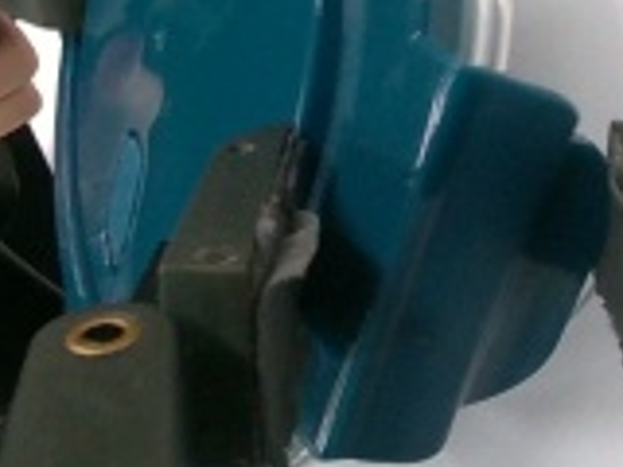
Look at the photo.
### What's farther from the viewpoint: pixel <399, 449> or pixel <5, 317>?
pixel <5, 317>

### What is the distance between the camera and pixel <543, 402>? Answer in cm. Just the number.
16.4

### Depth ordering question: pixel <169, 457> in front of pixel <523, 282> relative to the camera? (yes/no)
yes

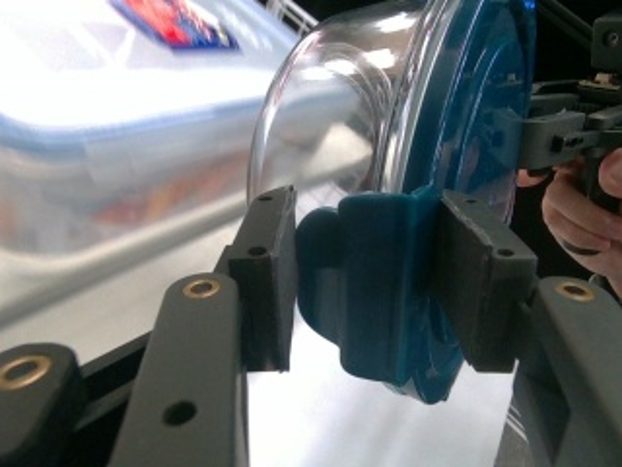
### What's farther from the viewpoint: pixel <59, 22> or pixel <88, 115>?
pixel <59, 22>

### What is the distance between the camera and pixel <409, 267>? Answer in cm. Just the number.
10.2

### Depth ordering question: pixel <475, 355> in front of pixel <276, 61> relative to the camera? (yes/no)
yes

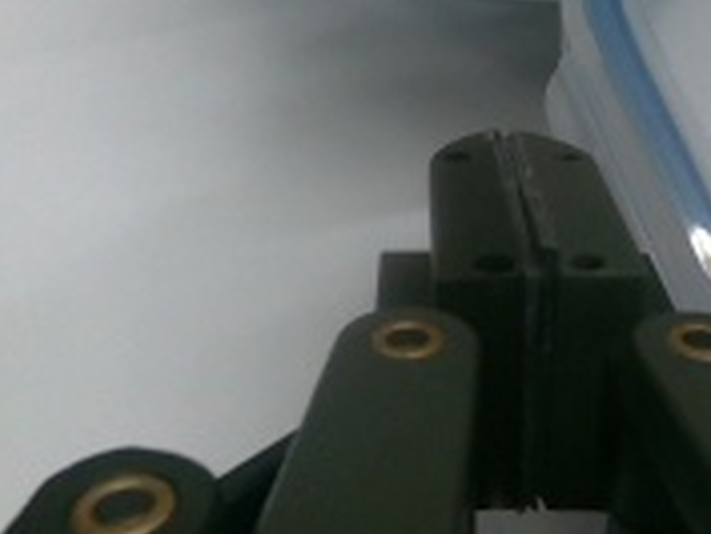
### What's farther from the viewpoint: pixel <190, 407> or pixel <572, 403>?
pixel <190, 407>

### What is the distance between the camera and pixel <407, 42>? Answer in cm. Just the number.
17.5

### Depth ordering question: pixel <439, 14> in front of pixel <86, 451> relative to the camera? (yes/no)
no

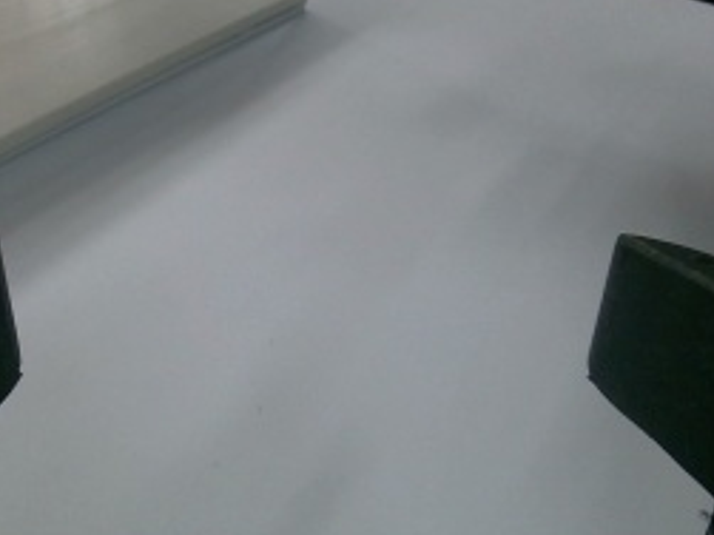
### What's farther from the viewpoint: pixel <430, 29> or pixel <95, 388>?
pixel <430, 29>

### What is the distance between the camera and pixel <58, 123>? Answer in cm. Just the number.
28.2

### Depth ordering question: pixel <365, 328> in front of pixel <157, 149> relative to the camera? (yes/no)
yes

